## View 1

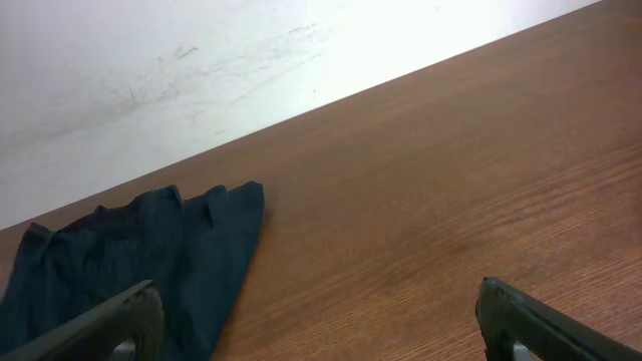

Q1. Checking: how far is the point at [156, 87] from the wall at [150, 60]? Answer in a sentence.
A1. They're about 4.3 centimetres apart.

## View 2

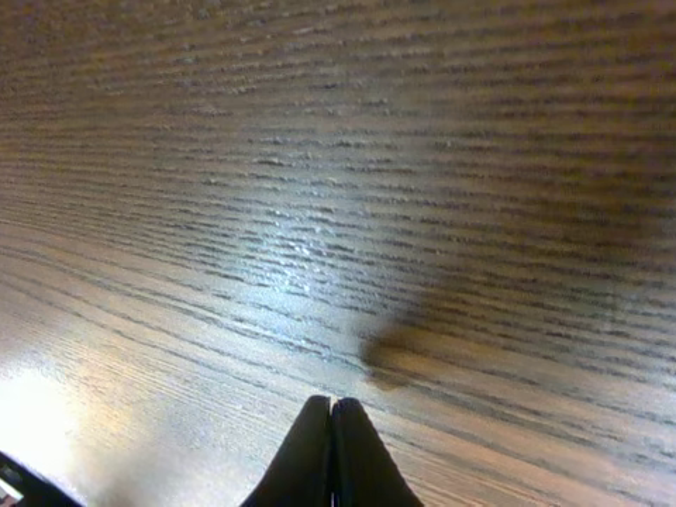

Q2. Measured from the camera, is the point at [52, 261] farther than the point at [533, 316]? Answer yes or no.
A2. yes

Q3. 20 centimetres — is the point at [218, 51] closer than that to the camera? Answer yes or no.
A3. yes

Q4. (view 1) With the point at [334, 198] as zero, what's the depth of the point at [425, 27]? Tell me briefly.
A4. 21.1 centimetres more distance.

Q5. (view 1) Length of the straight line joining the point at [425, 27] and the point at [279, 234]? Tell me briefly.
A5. Approximately 48.6 centimetres.

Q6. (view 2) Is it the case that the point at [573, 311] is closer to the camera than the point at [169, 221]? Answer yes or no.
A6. yes

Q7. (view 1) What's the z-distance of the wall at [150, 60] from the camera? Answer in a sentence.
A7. The depth is 51.3 centimetres.

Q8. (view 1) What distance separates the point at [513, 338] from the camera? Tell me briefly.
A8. Somewhere near 8.0 centimetres.

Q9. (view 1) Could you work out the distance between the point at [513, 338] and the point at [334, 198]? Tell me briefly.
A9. Close to 31.8 centimetres.

